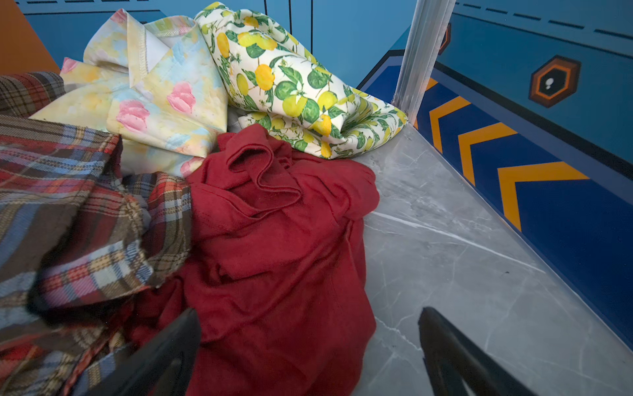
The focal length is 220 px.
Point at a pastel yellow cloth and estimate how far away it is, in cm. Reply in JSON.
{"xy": [146, 89], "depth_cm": 24.3}
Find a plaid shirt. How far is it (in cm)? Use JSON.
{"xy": [80, 254], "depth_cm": 10.4}
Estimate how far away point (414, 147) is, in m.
0.333
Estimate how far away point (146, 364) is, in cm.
6.6
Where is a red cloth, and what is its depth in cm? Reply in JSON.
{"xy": [271, 275], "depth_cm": 18.5}
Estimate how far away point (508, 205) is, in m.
0.298
